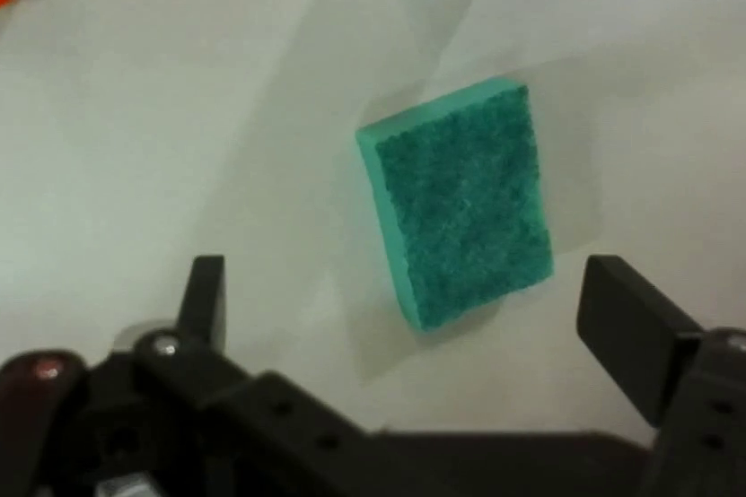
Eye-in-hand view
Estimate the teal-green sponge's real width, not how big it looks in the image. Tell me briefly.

Best guess: 6.1 cm.

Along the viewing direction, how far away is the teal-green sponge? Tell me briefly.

The teal-green sponge sits about 23.3 cm away.

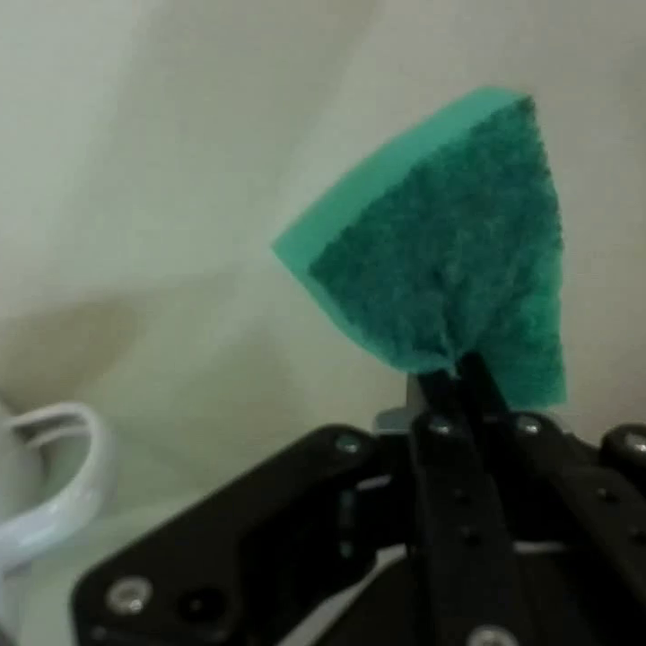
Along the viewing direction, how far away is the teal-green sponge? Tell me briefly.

The teal-green sponge sits about 14.0 cm away.

